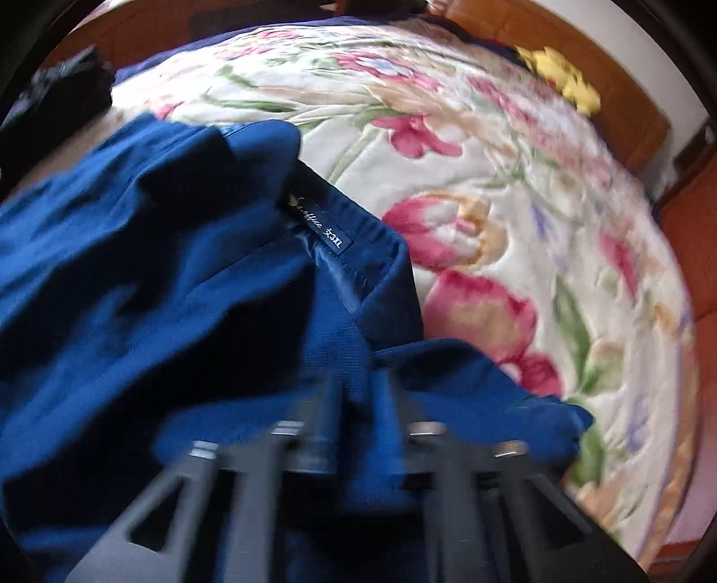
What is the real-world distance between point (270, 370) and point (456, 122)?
35.5 cm

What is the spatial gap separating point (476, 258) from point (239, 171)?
0.169 meters

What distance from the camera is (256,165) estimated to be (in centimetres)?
14.6

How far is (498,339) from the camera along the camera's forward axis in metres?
0.165

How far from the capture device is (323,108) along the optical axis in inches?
8.79

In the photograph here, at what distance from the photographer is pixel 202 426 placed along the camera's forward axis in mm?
99

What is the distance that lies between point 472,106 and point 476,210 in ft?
0.899

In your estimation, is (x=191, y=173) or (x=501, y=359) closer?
(x=191, y=173)

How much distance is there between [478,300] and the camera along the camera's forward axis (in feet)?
0.565

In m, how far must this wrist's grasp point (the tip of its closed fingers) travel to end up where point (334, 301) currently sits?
0.041

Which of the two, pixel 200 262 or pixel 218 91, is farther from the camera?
pixel 218 91

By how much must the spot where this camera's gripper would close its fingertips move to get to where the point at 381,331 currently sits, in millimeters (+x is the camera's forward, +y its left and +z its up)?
(3, -11, 24)

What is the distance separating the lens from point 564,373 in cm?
17.0

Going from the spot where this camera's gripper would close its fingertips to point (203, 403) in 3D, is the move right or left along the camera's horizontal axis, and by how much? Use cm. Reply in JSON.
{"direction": "left", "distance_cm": 7.1}

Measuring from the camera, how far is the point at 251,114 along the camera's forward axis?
0.196m

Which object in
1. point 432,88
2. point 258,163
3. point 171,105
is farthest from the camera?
point 432,88

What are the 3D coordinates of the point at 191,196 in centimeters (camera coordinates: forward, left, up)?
(12.9, 9.4, 6.2)

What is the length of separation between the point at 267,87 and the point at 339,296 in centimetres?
26.4

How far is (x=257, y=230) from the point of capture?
0.143 m

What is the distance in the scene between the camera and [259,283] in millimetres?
129

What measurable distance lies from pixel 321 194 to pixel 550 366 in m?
0.204

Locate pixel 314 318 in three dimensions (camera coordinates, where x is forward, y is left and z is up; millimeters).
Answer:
(134, 20, -6)

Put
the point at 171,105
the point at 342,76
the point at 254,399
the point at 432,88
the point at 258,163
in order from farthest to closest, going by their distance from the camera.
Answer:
the point at 432,88, the point at 342,76, the point at 171,105, the point at 258,163, the point at 254,399

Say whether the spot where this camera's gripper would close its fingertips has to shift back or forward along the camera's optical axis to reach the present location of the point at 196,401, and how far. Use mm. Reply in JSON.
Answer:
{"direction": "back", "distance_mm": 21}

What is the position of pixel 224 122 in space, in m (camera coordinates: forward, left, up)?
(0.186, 0.116, 0.162)

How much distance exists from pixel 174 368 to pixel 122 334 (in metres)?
0.040

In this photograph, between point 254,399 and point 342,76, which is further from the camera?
point 342,76
